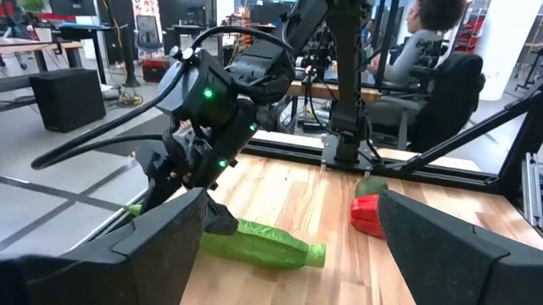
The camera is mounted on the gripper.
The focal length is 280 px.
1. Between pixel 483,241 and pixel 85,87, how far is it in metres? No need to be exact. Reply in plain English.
Roughly 3.6m.
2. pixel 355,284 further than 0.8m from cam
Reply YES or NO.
NO
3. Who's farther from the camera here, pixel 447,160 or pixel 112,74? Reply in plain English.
Pixel 112,74 sits farther back.
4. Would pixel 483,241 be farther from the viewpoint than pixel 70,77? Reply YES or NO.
NO
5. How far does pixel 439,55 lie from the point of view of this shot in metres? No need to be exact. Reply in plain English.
Pixel 439,55 sits about 1.5m away.
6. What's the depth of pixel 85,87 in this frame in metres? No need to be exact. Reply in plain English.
About 2.9m from the camera.
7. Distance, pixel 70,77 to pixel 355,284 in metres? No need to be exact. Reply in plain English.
Roughly 3.3m in a straight line.
